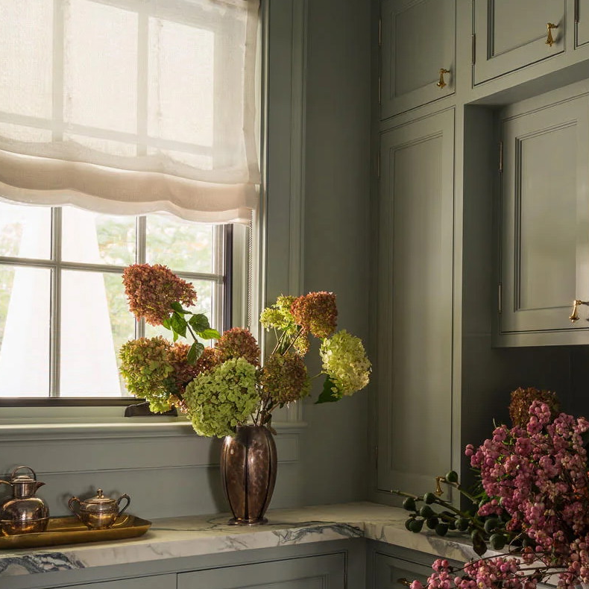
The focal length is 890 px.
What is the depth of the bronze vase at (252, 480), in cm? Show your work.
Endpoints: (248, 424), (248, 524)
Real size ≈ 28.6 cm
Size in pixels = 524 − 424 = 100 px
Depth = focal length × real size / size in pixels = 890 × 28.6 / 100 = 254.5 cm
